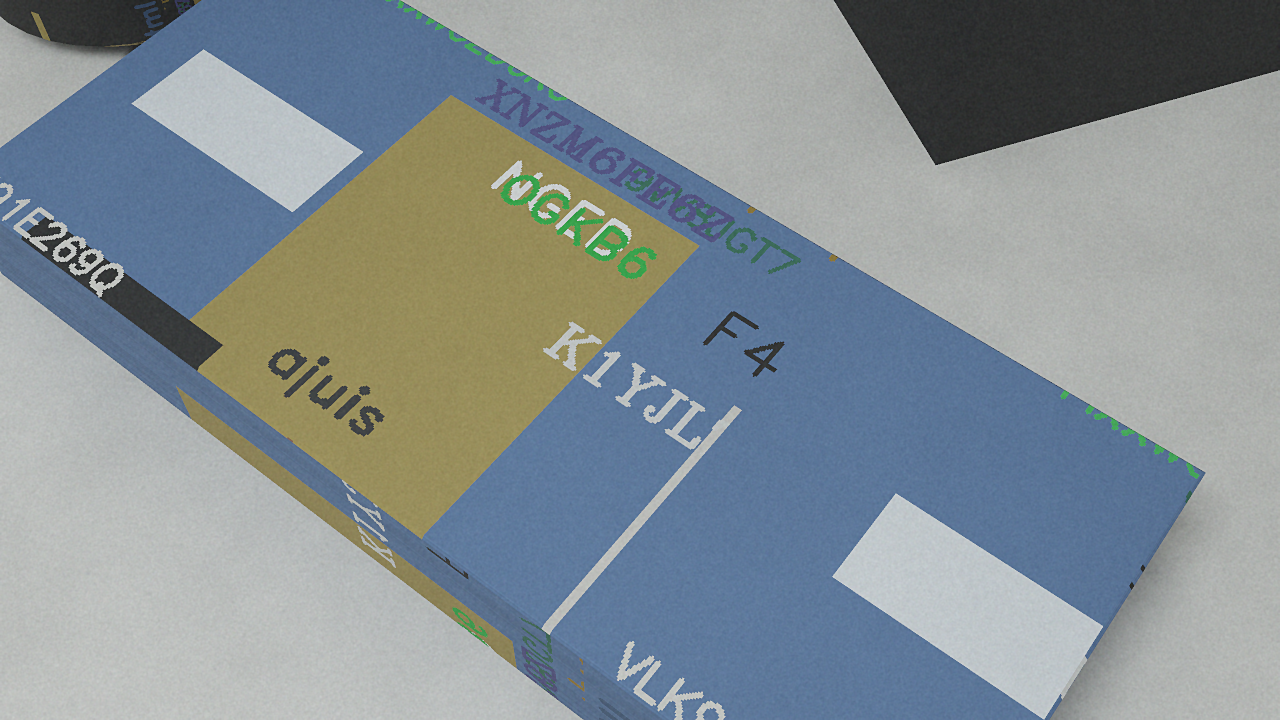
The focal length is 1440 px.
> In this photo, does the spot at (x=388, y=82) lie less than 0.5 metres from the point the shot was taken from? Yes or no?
yes
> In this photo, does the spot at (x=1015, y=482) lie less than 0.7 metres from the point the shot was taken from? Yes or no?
yes
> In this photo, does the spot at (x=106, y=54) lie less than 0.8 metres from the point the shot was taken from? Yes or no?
yes
